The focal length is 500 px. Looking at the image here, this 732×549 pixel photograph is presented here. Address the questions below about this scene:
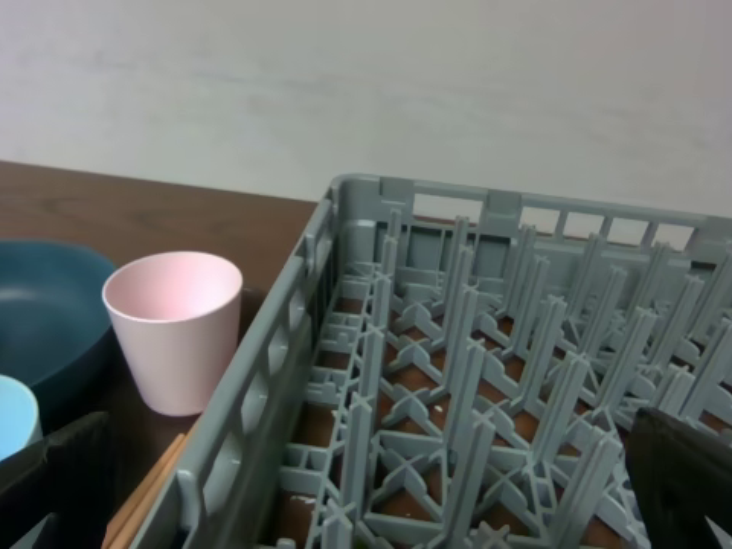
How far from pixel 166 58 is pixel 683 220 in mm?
568

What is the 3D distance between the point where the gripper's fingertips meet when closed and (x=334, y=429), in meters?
0.207

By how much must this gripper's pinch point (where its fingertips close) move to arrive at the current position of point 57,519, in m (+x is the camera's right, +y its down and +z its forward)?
(-0.047, 0.001, -0.023)

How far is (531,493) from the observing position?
0.881 ft

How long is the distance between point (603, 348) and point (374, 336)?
217mm

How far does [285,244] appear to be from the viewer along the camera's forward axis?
20.87 inches

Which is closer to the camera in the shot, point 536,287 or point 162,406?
point 162,406

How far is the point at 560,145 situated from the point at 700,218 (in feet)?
0.608

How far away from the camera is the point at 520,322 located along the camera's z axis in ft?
1.279

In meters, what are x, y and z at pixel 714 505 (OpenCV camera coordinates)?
(0.049, 0.032, 0.067)

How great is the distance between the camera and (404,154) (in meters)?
0.589

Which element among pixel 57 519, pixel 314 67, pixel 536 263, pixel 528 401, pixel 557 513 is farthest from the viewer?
pixel 314 67

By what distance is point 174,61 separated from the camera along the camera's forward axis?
0.578 metres

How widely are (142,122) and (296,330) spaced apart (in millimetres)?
459

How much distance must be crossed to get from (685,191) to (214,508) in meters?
0.594

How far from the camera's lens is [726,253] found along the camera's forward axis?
405 mm

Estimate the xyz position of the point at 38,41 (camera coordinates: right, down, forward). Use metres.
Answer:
(-0.389, -0.277, 0.592)

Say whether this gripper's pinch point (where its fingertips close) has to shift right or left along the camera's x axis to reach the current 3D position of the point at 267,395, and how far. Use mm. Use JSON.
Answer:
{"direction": "left", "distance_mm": 50}

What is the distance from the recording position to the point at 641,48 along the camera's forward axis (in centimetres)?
49.8

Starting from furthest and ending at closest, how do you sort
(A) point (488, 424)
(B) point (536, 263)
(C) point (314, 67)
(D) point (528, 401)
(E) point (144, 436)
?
(C) point (314, 67) → (B) point (536, 263) → (D) point (528, 401) → (E) point (144, 436) → (A) point (488, 424)

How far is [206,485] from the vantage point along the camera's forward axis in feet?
0.629

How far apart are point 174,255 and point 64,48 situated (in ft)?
1.446

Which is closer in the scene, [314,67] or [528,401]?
[528,401]

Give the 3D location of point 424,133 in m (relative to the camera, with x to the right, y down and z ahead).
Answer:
(0.069, -0.164, 0.573)

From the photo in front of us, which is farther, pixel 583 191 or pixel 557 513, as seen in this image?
pixel 583 191

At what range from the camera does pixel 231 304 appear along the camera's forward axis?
0.286 meters

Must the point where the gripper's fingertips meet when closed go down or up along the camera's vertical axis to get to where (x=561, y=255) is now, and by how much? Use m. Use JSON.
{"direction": "up", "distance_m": 0.052}
